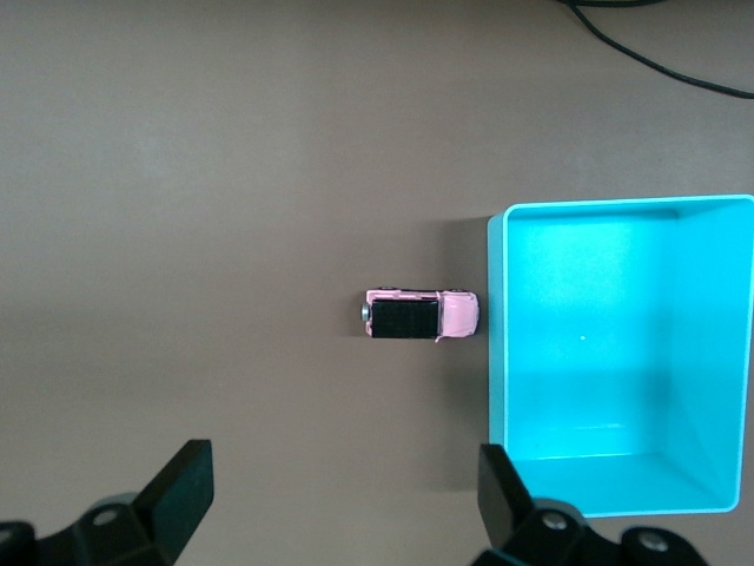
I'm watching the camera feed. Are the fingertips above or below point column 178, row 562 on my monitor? above
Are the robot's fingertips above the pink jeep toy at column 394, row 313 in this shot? no
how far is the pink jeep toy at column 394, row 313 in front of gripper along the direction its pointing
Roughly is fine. roughly 32cm
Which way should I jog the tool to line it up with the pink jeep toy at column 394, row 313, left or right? right
